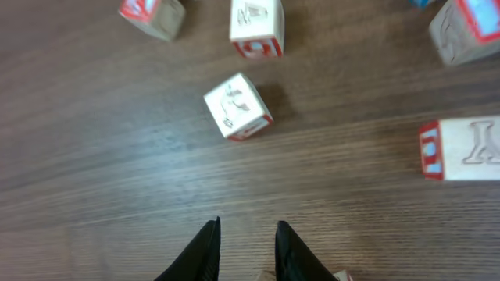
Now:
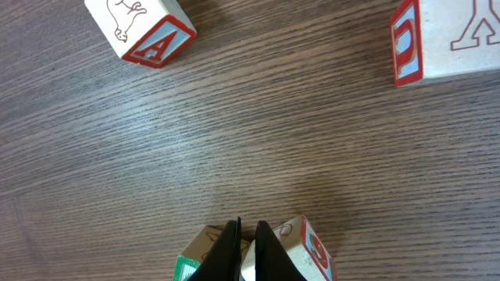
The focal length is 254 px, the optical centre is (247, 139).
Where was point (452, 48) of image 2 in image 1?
[465, 162]
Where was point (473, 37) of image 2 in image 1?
[479, 157]
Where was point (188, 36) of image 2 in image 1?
[267, 123]
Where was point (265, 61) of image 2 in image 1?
[323, 146]
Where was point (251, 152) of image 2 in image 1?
[307, 214]
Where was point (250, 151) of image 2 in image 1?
[306, 213]
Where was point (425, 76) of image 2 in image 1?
[446, 178]
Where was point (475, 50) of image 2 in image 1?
[480, 166]
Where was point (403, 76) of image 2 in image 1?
[429, 171]
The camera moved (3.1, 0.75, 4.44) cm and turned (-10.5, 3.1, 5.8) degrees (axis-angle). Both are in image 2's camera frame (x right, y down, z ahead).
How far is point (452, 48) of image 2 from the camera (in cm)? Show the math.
Same point in image 1: (465, 162)
Lens distortion: small
Without the rotation = (465, 162) rotated by (10.5, -3.1, -5.8) degrees = (443, 95)
Parallax in y = 95 - 48 = 47 px
Pixels from centre = 95 - 139 = -44 px
Depth = (focal length · move down - pixels from centre · move ahead) / parallax = (254 · 0.75 - (-44) · 4.44) / 47 = (190.5 - (-195.36)) / 47 = 385.86 / 47 = 8.2 cm
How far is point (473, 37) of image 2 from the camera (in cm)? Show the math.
Same point in image 1: (479, 157)
Lens distortion: small
Without the rotation = (479, 157) rotated by (10.5, -3.1, -5.8) degrees = (456, 88)
Parallax in y = 88 - 37 = 51 px
Pixels from centre = 88 - 139 = -51 px
Depth = (focal length · move down - pixels from centre · move ahead) / parallax = (254 · 0.75 - (-51) · 4.44) / 51 = (190.5 - (-226.44)) / 51 = 416.94 / 51 = 8.2 cm
